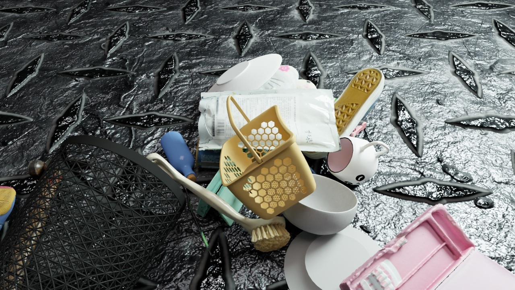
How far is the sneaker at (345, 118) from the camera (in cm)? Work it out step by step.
Edges: (379, 69), (312, 158)
Physical size across the line of sight ≈ 23.8 cm
Apparent size = √((379 − 312)² + (158 − 69)²) = 111 px
Focal length ≈ 370 px
Depth = focal length × physical size / apparent size = 370 × 23.8 / 111 = 79.3 cm
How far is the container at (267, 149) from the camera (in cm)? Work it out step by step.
Edges: (271, 106), (271, 218)
Physical size across the line of sight ≈ 17.8 cm
Apparent size = 218 − 106 = 112 px
Depth = focal length × physical size / apparent size = 370 × 17.8 / 112 = 58.8 cm
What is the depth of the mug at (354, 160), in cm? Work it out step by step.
Edges: (377, 140), (350, 184)
Physical size across the line of sight ≈ 9.7 cm
Apparent size = √((377 − 350)² + (184 − 140)²) = 52 px
Depth = focal length × physical size / apparent size = 370 × 9.7 / 52 = 69.0 cm
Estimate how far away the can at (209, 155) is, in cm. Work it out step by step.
Edges: (198, 138), (198, 168)
Physical size across the line of sight ≈ 6.1 cm
Apparent size = 168 − 138 = 30 px
Depth = focal length × physical size / apparent size = 370 × 6.1 / 30 = 75.2 cm
